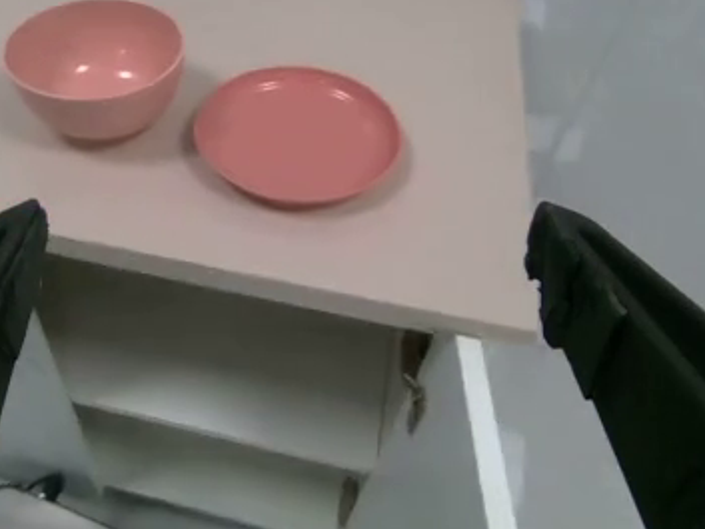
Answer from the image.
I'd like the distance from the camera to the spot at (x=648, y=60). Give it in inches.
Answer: 37.2 in
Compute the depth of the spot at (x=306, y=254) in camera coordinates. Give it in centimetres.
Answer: 47.7 cm
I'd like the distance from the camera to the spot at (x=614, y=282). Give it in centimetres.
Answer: 10.9 cm
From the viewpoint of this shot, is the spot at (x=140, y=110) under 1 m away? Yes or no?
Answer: yes
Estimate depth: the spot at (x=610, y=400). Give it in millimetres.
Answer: 108 mm
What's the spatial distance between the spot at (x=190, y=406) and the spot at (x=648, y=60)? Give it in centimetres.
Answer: 76.4 cm
